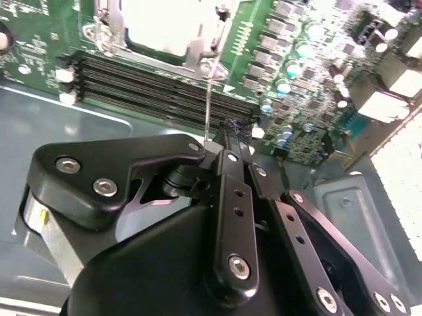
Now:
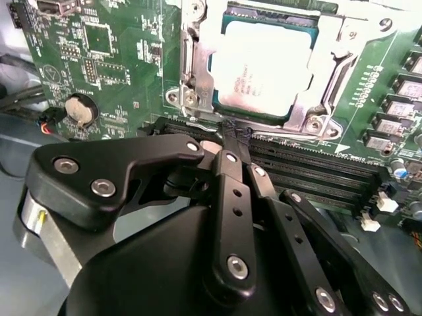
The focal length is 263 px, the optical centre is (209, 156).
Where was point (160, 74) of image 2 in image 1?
[76, 8]
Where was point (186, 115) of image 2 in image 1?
[102, 50]
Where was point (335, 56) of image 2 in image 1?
[218, 11]
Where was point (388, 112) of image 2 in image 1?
[256, 60]
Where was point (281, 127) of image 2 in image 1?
[181, 67]
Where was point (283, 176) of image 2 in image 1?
[186, 110]
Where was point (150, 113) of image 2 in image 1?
[68, 46]
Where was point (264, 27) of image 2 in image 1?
out of view
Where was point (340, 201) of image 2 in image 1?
hidden
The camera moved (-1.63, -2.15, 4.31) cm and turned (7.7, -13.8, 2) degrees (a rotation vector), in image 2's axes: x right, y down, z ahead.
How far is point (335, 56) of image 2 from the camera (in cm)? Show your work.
In image 1: (218, 11)
Lens distortion: small
With the camera's turn undone = (218, 11) rotated by (-7.7, 13.8, -2) degrees = (276, 49)
Shift in x = 276 - 335 = -59 px
Pixels from centre = 276 - 209 = 67 px
Depth = (focal length · move right - pixels from centre · move ahead) / shift = (263 · (-1.63) - 67 · 4.31) / (-59) = (-428.69 - 288.77) / (-59) = -717.46 / (-59) = 12.2 cm
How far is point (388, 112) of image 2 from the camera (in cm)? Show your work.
In image 1: (256, 60)
Lens distortion: small
With the camera's turn undone = (256, 60) rotated by (-7.7, 13.8, -2) degrees = (319, 90)
Shift in x = 319 - 388 = -69 px
Pixels from centre = 319 - 209 = 110 px
Depth = (focal length · move right - pixels from centre · move ahead) / shift = (263 · (-1.63) - 110 · 4.31) / (-69) = (-428.69 - 474.1) / (-69) = -902.79 / (-69) = 13.1 cm
